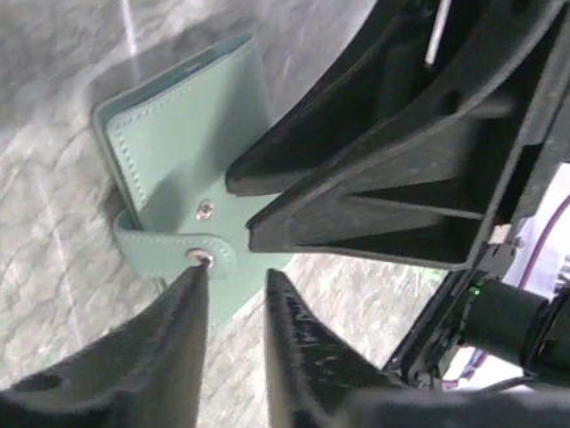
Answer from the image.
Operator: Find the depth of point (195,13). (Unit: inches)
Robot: 8.4 in
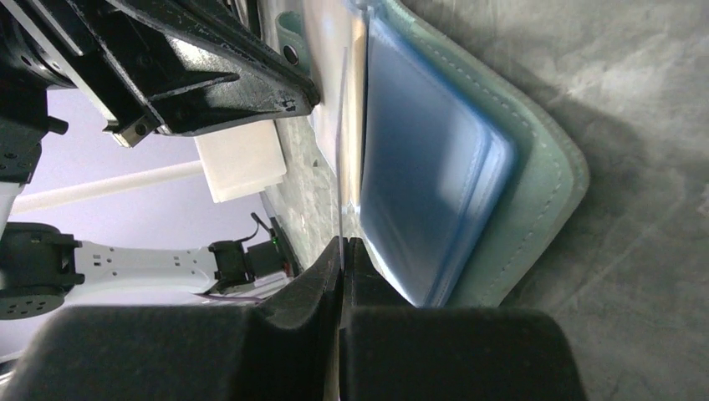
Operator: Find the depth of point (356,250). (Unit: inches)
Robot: 4.9 in
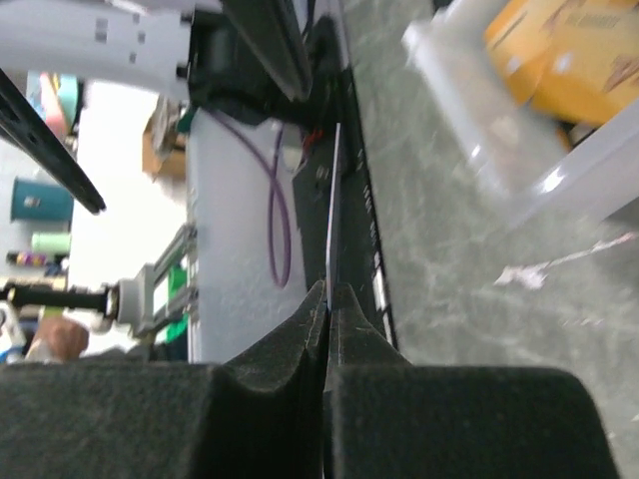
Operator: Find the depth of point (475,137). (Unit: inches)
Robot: 7.8 in
